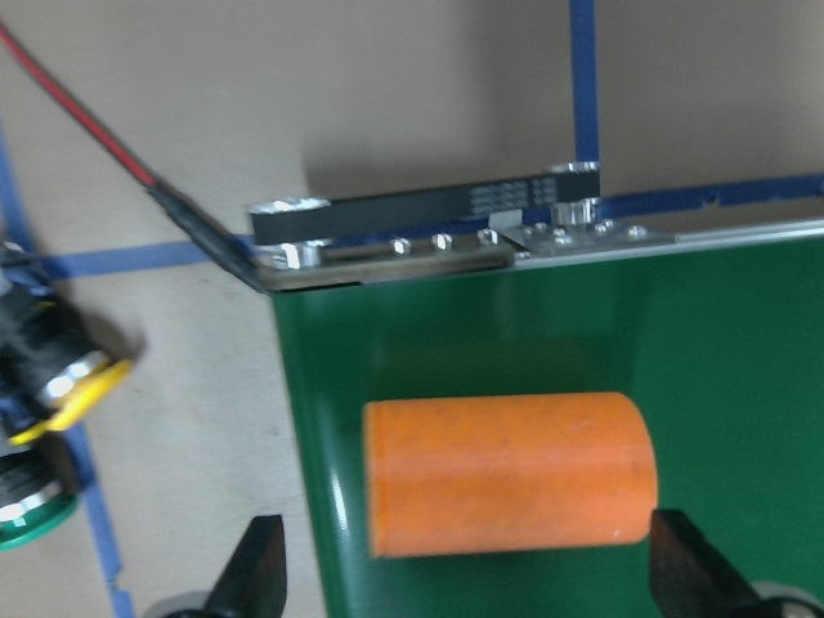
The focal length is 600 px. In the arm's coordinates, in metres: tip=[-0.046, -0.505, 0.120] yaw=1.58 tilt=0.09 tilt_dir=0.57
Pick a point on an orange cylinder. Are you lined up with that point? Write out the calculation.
Orange cylinder: pixel (473, 475)
Spot straight below the gripper: (450, 475)
Gap right in the picture ≈ 0.007 m
Gap up in the picture ≈ -0.001 m
Picture right, in the arm's axes = (cos(yaw), sin(yaw)) = (cos(1.58), sin(1.58)) = (-0.009, 1.000)
Picture up, in the arm's axes = (-sin(yaw), cos(yaw)) = (-1.000, -0.009)
Move = gap right * picture right + gap up * picture up = 0.007 * (-0.009, 1.000) + (-0.001) * (-1.000, -0.009) = (0.001, 0.007) m
Target = tip + move = (-0.046, -0.505) + (0.001, 0.007) = (-0.045, -0.498) m
Distance to move = sqrt(0.001^2 + 0.007^2) = 0.007 m
Lined up (within 0.02 m)? 0.007 < 0.02, so yes
